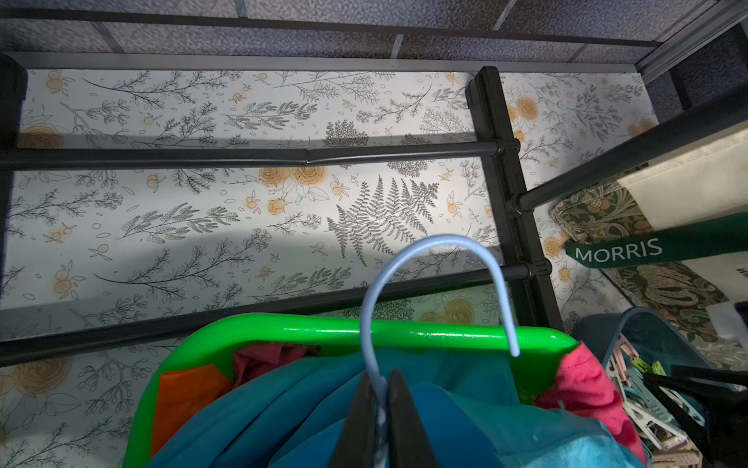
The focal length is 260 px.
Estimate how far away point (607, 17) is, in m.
0.428
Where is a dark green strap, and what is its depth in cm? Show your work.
Pixel: (681, 249)
Endpoints: (656, 232), (661, 262)
Span in the image = sqrt((661 - 656)^2 + (262 - 232)^2) = 30 px
Real span ≈ 3.3 cm
Distance from the camera = focal length * real span / span in the image = 260 * 3.3 / 30 = 28.6 cm
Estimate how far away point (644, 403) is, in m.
0.313
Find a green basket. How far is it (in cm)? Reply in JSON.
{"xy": [211, 345], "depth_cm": 18.2}
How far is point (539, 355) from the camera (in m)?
0.248
